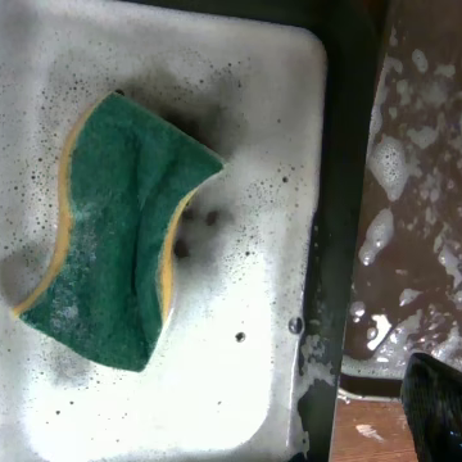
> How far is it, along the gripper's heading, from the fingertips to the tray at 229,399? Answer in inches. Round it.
4 in
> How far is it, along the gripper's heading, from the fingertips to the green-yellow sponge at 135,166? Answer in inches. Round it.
4 in
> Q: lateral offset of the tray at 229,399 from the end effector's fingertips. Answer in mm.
17 mm to the right
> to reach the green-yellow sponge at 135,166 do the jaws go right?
no
